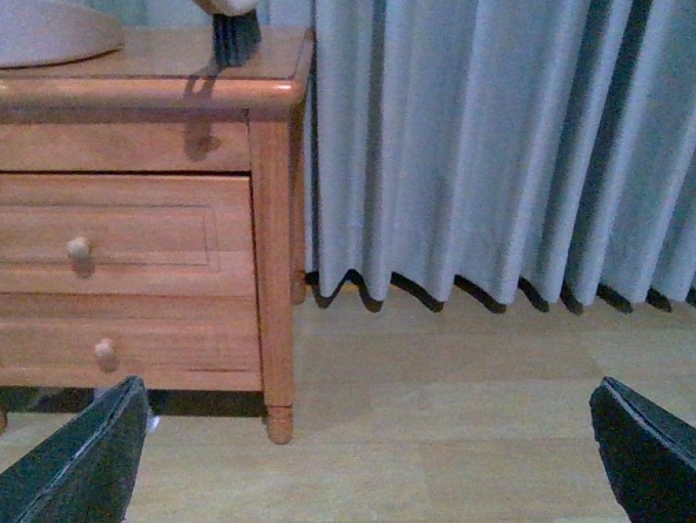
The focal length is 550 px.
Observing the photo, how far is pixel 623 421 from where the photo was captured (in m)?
0.093

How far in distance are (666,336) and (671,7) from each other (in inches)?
22.77

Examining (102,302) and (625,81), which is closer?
(102,302)

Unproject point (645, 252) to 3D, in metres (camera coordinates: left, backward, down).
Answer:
(-0.521, -0.980, -0.015)

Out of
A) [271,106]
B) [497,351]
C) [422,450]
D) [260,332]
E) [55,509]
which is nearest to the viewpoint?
[55,509]

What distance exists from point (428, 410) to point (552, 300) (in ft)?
1.135

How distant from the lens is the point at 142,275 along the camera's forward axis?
1.990ft

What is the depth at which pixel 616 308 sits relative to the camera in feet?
3.676

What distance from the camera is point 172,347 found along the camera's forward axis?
0.666 m

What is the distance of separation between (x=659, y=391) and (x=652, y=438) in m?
0.991

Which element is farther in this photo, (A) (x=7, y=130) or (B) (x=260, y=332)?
(B) (x=260, y=332)

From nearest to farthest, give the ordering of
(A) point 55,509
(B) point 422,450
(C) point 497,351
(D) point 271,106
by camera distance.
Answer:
(A) point 55,509, (D) point 271,106, (B) point 422,450, (C) point 497,351

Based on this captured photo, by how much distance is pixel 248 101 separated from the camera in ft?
1.680

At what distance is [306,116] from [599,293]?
721 millimetres

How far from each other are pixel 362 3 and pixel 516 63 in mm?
253

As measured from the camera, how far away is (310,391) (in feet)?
2.944

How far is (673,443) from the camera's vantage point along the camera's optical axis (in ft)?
0.269

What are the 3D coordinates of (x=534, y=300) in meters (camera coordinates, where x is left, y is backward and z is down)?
(-0.381, -1.139, 0.081)

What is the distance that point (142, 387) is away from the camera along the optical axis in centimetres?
9.8

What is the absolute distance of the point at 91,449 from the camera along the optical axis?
0.078 m

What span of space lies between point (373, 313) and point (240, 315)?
0.482m

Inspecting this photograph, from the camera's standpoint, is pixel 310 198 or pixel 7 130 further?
pixel 310 198

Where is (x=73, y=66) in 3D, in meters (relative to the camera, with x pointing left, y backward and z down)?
(0.283, -0.553, -0.201)
